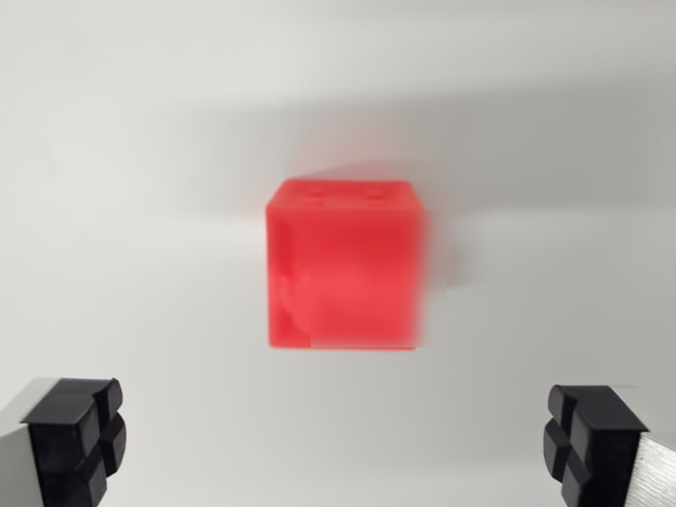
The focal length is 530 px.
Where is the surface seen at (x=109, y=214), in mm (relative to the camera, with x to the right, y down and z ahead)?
(-103, -18, 234)

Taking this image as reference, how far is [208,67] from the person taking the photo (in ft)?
0.71

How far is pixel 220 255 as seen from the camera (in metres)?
0.24

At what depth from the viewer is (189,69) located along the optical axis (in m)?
0.22

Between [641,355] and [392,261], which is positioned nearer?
[392,261]

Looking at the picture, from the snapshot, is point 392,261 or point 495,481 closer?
point 392,261

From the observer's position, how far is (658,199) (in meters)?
0.23

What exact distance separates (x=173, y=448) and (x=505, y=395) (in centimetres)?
16.5

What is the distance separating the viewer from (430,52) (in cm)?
21.3

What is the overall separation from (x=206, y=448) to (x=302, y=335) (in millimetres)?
114

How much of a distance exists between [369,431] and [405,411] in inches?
0.82

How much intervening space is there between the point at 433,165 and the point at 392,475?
15.6 centimetres

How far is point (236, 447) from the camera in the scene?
0.27 metres

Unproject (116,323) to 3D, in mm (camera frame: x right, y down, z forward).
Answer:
(-106, 32, 249)

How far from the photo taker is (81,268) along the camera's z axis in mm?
241

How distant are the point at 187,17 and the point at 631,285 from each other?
0.22 m

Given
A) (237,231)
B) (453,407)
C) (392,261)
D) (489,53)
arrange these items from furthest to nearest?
(453,407) → (237,231) → (489,53) → (392,261)

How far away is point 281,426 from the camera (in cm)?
26.4

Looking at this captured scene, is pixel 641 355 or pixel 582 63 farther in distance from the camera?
pixel 641 355

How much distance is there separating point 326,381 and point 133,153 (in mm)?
134

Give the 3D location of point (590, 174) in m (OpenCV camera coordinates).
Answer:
(0.103, -0.034, 0.226)

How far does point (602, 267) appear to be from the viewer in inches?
9.34

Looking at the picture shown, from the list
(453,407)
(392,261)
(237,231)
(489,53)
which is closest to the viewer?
(392,261)
